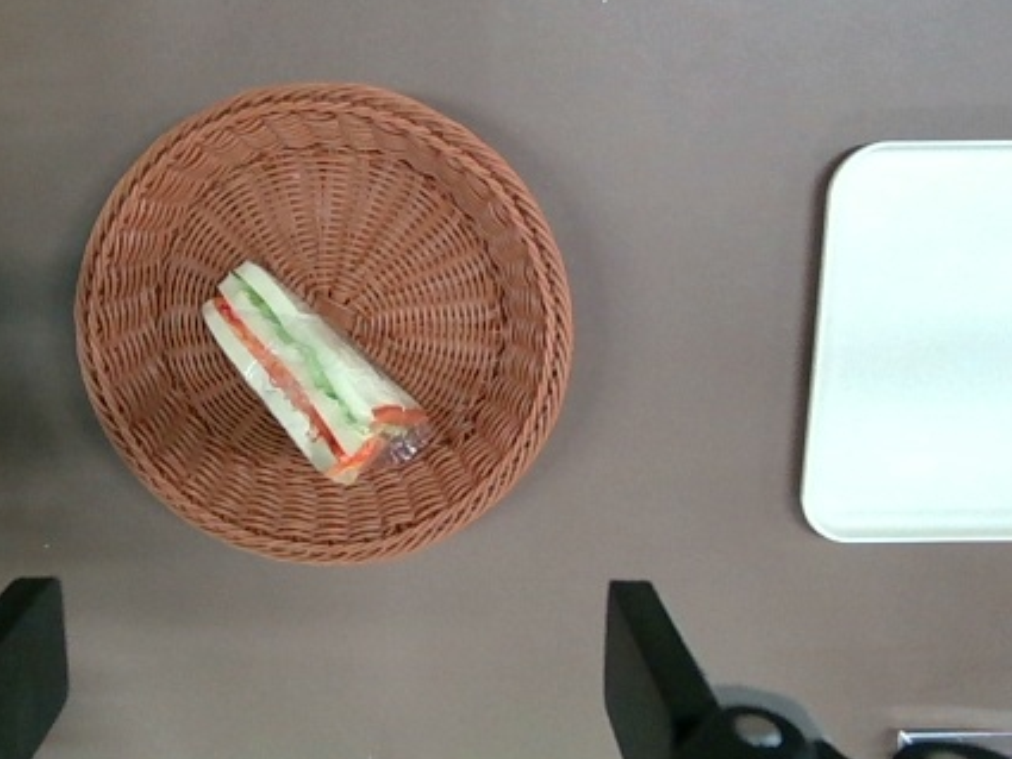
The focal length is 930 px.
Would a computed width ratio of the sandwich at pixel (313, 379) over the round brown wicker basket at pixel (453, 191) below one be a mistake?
no

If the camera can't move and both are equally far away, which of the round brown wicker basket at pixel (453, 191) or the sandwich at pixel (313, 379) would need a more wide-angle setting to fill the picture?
the round brown wicker basket

